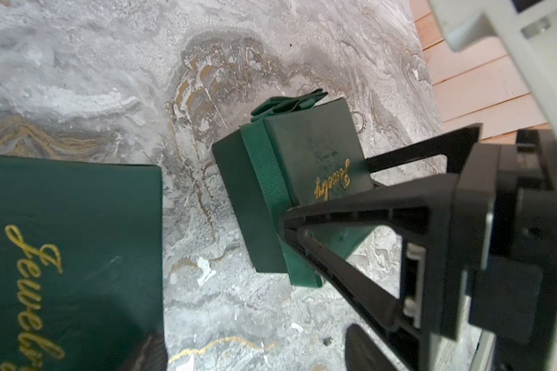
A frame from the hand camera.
Depth-wise, along the approach, the small green box at pixel <290, 161> lies in front of the fingers by 70 millimeters.
Seen from the wrist camera, the small green box at pixel <290, 161> is offset from the fingertips by 17 millimeters to the right.
Aiming the end effector at the small green box at pixel <290, 161> requires, in the camera image, a move up.
